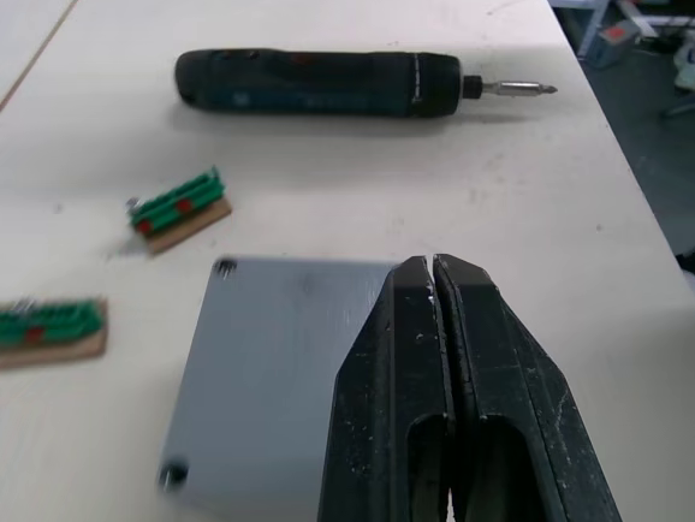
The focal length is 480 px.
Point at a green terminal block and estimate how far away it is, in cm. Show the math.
Position in the image: (30, 324)
Opposite edges: (50, 305), (53, 342)
Span in pixels = √((53 − 50)² + (342 − 305)²) = 37 px
Actual span ≈ 1.5 cm
Depth = focal length × actual span ÷ span in pixels = 480 × 1.5 ÷ 37 = 19.5 cm
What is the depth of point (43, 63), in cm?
32.8
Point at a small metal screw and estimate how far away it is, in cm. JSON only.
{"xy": [225, 266], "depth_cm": 16.6}
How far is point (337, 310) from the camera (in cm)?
15.9
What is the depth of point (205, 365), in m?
0.14
